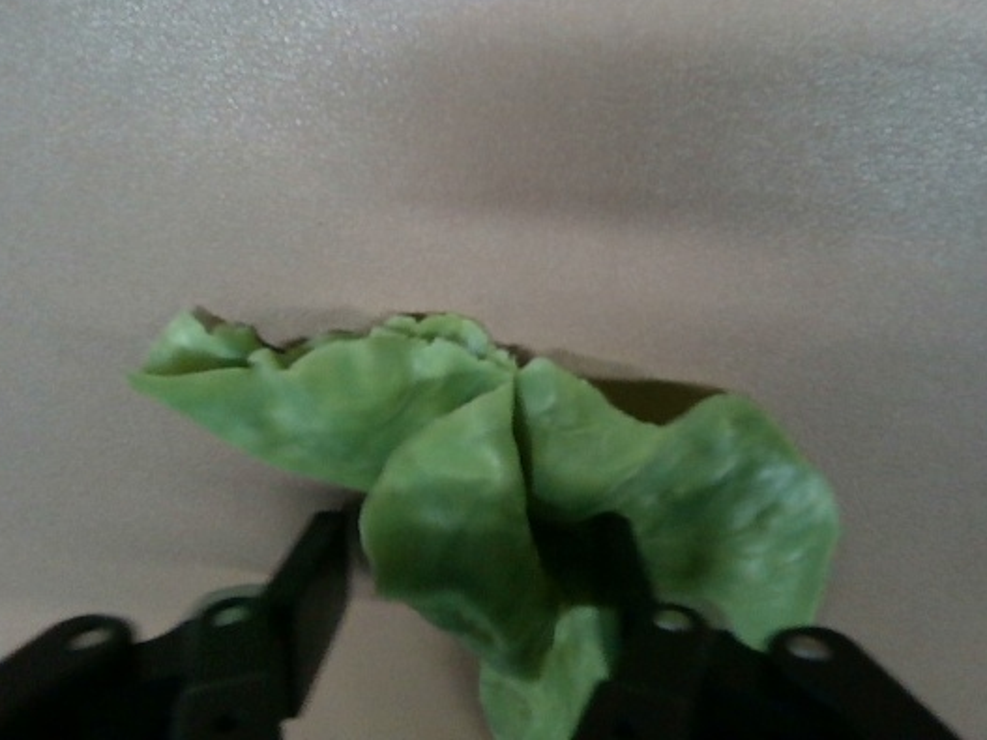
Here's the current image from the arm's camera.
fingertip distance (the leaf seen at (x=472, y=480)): 4.8 centimeters
